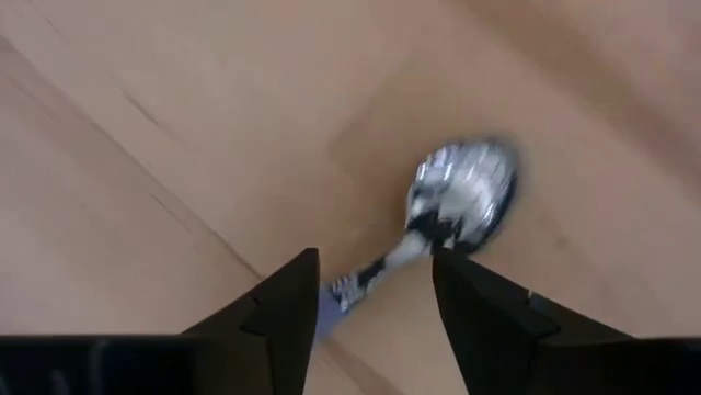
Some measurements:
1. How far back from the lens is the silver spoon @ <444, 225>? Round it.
12 centimeters
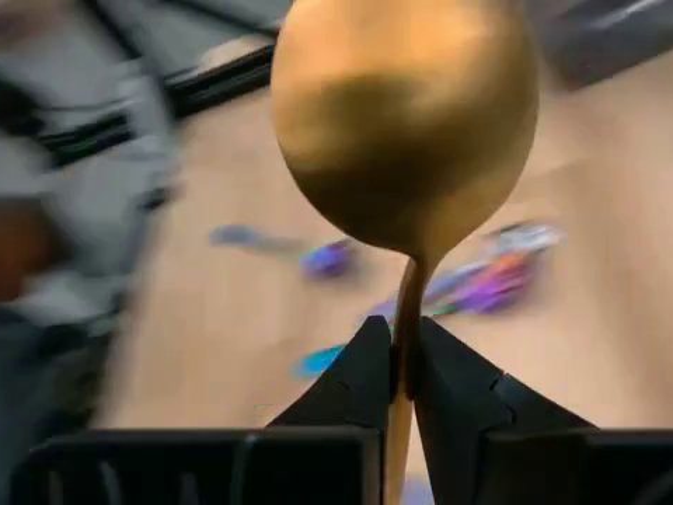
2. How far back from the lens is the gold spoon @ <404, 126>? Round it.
8 centimeters
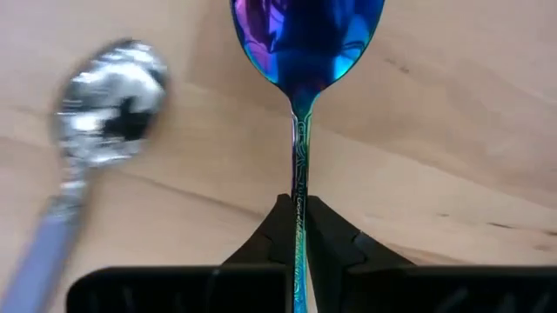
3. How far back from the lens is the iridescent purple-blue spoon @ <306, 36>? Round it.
9 centimeters
